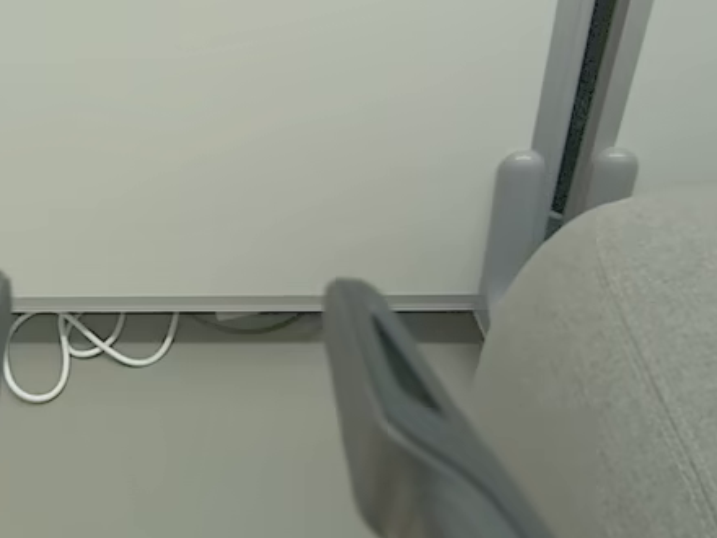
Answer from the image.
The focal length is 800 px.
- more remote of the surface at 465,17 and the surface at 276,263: the surface at 276,263
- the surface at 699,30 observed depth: 0.724 meters
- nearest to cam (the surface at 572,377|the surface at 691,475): the surface at 691,475
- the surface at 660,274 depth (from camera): 0.436 meters
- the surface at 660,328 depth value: 0.403 meters
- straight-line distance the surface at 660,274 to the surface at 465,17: 0.337 meters
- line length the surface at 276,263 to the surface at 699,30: 0.417 meters
